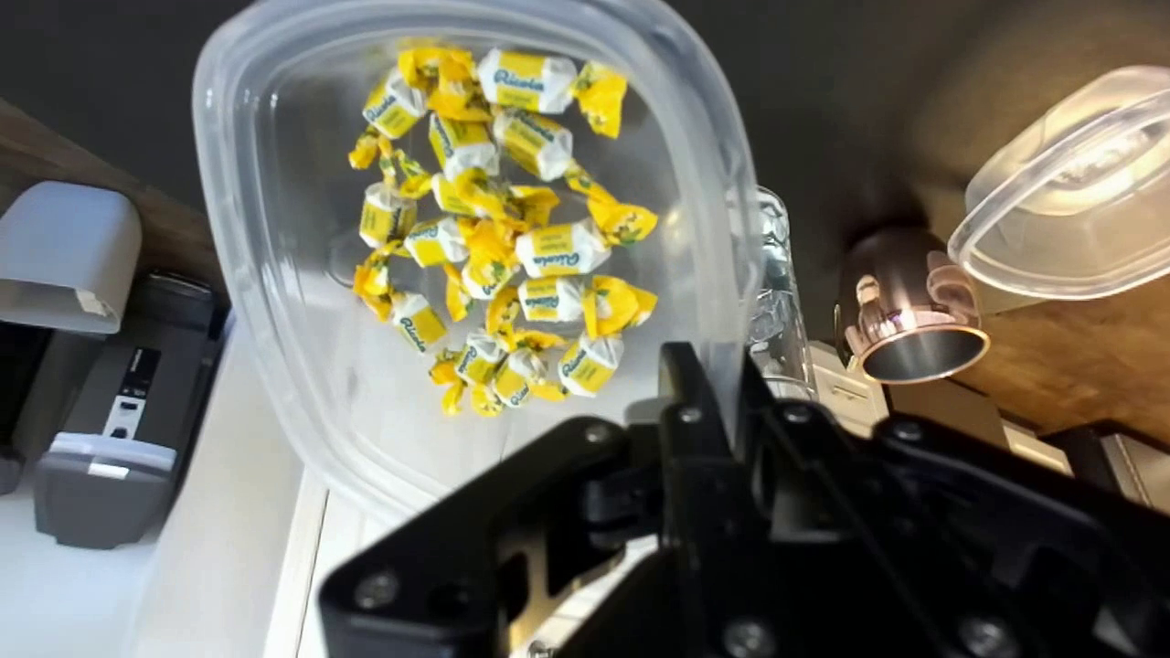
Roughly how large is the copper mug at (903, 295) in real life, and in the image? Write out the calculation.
Real span: about 12.0 cm
Edges: (882, 229), (930, 381)
Apparent span = sqrt((930 - 882)^2 + (381 - 229)^2) = 159 px
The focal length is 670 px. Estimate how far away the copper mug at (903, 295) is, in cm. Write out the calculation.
Distance from the camera = focal length * real span / apparent span = 670 * 12.0 / 159 = 50.6 cm
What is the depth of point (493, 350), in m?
0.217
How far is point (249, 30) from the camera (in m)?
0.184
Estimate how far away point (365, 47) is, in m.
0.188
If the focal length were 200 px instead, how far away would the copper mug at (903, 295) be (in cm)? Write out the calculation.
Distance from the camera = focal length * real span / apparent span = 200 * 12.0 / 159 = 15.1 cm
